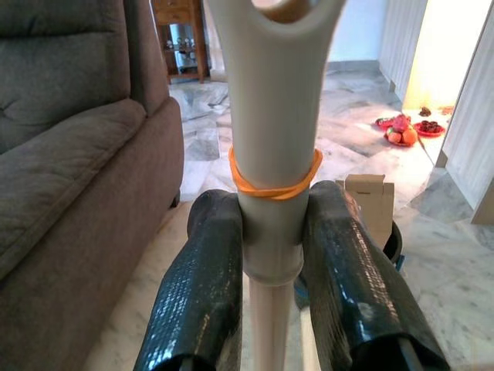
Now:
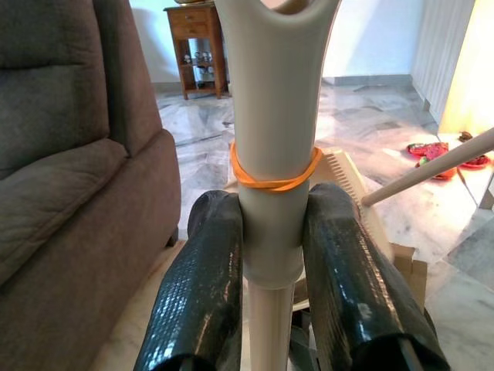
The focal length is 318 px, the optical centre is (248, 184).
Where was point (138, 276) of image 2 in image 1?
[155, 222]
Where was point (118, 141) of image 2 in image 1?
[138, 101]
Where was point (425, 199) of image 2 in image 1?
[392, 162]
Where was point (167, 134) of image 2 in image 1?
[174, 101]
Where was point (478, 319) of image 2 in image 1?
[433, 244]
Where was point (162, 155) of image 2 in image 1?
[172, 118]
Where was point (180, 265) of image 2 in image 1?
on the gripper
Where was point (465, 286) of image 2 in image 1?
[424, 223]
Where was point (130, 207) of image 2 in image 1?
[151, 158]
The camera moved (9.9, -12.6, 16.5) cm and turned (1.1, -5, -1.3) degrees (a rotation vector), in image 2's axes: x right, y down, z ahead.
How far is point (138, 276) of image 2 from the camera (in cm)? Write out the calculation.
Same point in image 1: (155, 222)
Lens distortion: small
With the camera's turn undone = (155, 222) rotated by (-1.1, 5, 1.3) degrees = (183, 226)
Parallax in y = 226 − 276 = -50 px
Pixels from centre = 226 − 184 = 42 px
Depth = (focal length × move down − pixels from centre × move ahead) / parallax = (318 × (-12.6) − 42 × 16.5) / (-50) = (-4006.8 − 693) / (-50) = -4699.8 / (-50) = 94.0 cm
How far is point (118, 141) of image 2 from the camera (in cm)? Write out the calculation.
Same point in image 1: (138, 101)
Lens distortion: small
With the camera's turn undone = (138, 101) rotated by (-1.1, 5, 1.3) degrees = (170, 107)
Parallax in x = 170 − 118 = 52 px
Pixels from centre = 170 − 248 = -78 px
Depth = (focal length × move right − pixels from centre × move ahead) / parallax = (318 × 9.9 − (-78) × 16.5) / 52 = (3148.2 − (-1287)) / 52 = 4435.2 / 52 = 85.3 cm
